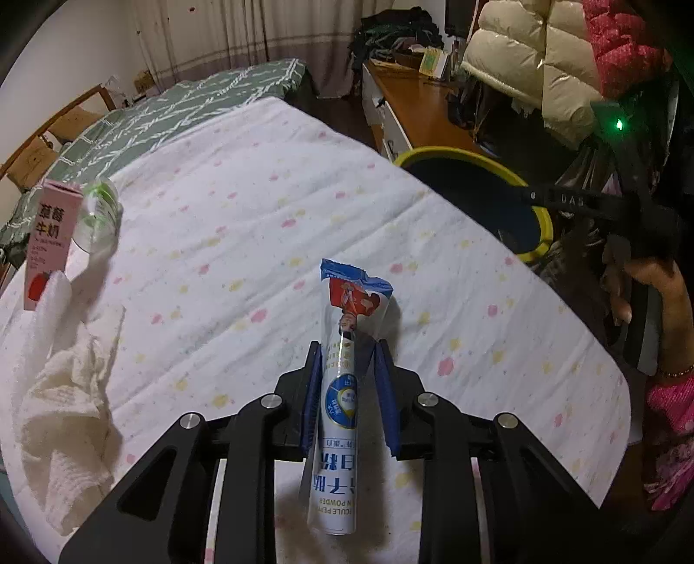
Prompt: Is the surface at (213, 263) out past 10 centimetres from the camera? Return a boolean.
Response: true

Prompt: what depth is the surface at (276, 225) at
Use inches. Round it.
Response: 8 inches

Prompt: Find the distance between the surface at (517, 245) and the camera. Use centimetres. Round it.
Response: 34 centimetres

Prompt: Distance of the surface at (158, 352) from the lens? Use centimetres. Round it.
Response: 14 centimetres

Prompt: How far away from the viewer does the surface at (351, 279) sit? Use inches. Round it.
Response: 5 inches

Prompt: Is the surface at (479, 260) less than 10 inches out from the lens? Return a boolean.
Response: true

